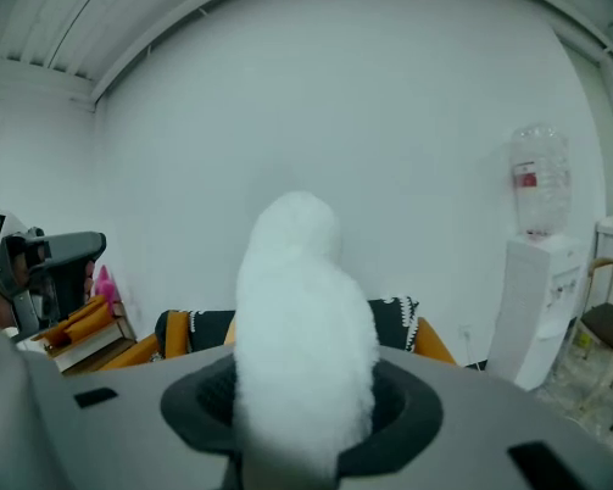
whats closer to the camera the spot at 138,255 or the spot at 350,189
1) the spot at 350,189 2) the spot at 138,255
1
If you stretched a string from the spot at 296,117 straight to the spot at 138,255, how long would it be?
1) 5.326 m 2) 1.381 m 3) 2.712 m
2
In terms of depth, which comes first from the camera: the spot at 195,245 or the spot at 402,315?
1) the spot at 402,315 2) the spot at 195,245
1
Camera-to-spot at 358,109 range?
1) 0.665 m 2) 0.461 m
1
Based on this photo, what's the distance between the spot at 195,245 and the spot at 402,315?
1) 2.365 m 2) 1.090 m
2
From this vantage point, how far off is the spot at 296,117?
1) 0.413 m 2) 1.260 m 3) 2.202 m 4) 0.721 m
4
